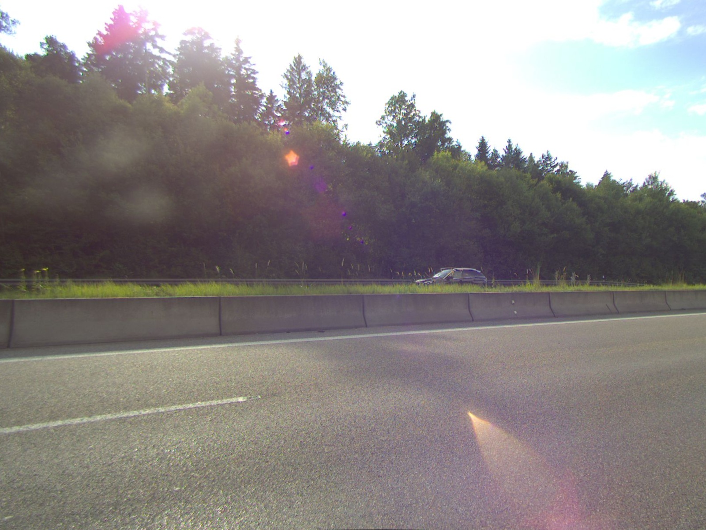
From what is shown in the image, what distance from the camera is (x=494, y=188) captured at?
4330 centimetres

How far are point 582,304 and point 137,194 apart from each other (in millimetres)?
29221

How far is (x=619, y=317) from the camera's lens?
13.0 m

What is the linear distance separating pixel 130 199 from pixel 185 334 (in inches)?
1109

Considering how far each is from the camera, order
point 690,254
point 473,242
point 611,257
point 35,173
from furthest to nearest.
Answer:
point 690,254 > point 611,257 > point 473,242 > point 35,173

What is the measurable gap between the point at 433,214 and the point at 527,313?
25.0m

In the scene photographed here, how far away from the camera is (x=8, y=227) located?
25.4 meters

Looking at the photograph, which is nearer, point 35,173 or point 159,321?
point 159,321

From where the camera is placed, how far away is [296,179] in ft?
110

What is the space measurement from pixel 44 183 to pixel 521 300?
26.1 m

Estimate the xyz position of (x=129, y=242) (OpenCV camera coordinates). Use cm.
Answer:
(-1412, -135, 2855)

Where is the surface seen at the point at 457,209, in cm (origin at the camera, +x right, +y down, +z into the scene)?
(935, -474, 3817)

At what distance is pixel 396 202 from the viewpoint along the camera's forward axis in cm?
3681

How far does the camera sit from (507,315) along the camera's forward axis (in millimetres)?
13171

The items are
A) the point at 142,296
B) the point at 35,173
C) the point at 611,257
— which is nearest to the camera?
the point at 142,296

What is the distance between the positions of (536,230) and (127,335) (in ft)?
143

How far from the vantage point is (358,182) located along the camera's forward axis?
121 ft

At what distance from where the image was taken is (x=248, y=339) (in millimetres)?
8686

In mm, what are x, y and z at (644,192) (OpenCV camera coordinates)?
(40494, -9650, 57764)

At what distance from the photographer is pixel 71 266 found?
26496mm

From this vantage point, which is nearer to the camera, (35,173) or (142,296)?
(142,296)

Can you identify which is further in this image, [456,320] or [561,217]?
[561,217]

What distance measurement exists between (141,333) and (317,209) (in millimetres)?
25698
